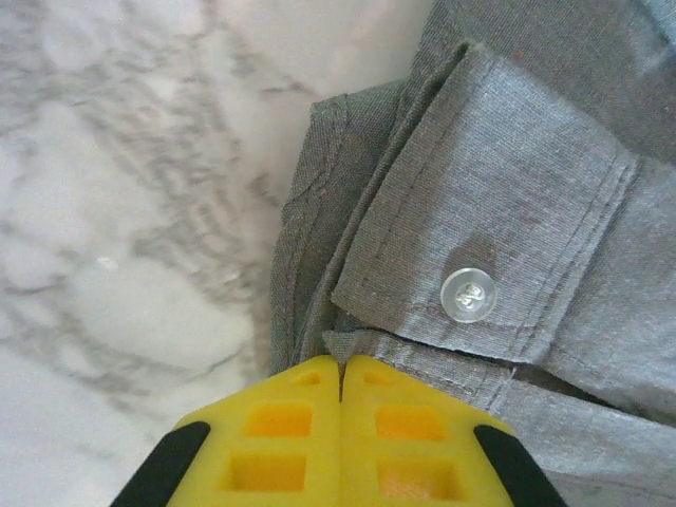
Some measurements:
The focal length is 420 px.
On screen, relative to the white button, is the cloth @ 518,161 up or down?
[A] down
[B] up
[B]
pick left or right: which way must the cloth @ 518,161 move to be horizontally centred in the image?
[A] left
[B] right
[A]
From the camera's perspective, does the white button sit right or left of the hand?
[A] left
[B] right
[B]
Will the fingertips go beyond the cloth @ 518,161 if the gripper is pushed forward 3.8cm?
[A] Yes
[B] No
[A]
